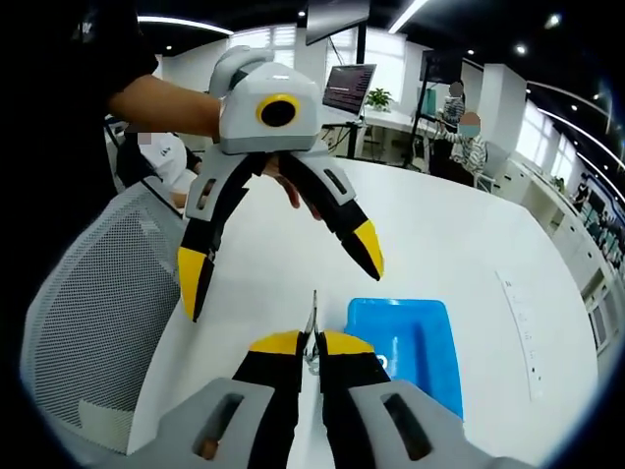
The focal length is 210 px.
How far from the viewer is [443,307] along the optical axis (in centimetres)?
20.0

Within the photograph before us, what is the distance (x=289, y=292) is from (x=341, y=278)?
0.08 m

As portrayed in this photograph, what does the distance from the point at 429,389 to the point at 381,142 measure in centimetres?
302.5

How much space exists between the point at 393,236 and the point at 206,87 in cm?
437.2

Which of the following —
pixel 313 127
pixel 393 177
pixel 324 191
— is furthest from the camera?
pixel 393 177

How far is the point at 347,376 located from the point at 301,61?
4.48 m

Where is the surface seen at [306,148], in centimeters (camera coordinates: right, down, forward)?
(-0.5, -7.1, 16.1)

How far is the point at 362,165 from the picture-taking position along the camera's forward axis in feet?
2.10

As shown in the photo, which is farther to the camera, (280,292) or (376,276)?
(280,292)

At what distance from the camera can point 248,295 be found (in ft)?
0.87

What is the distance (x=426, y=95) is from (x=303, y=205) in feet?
5.45

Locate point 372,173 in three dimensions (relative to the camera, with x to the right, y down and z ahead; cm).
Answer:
(18.5, -18.7, 59.9)

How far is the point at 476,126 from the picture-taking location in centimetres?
118.6

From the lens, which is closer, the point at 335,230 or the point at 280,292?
the point at 335,230

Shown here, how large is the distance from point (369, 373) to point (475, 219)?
0.59 m

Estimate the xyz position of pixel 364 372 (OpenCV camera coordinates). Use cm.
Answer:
(2.0, 5.2, 6.5)

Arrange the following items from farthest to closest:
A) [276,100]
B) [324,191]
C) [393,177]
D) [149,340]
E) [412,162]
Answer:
[412,162] → [393,177] → [149,340] → [324,191] → [276,100]

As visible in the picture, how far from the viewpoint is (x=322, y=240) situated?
1.174ft

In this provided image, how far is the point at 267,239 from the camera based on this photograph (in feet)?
1.16

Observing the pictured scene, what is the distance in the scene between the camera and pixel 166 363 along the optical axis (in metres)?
0.17

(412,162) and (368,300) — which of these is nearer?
(368,300)

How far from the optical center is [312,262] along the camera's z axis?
32.0 centimetres

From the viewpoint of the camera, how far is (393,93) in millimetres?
3051
